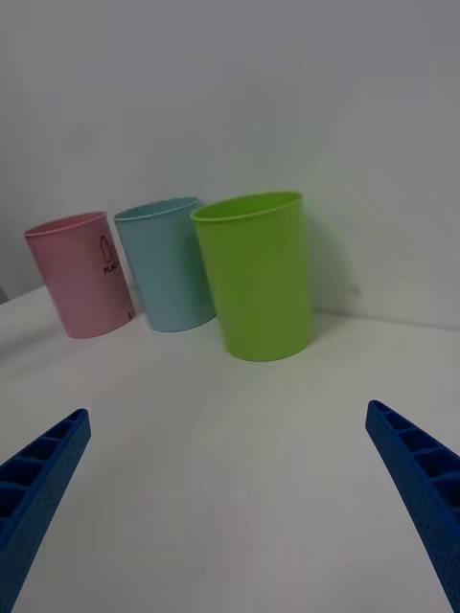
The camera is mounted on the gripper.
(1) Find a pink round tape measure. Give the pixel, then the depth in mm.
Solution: I can't tell, because I don't see any pink round tape measure.
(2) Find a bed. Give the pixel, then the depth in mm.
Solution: I can't find the bed in this picture.
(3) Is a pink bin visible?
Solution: yes
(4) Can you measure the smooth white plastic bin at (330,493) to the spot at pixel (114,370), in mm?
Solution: No smooth white plastic bin in view, so I can't say.
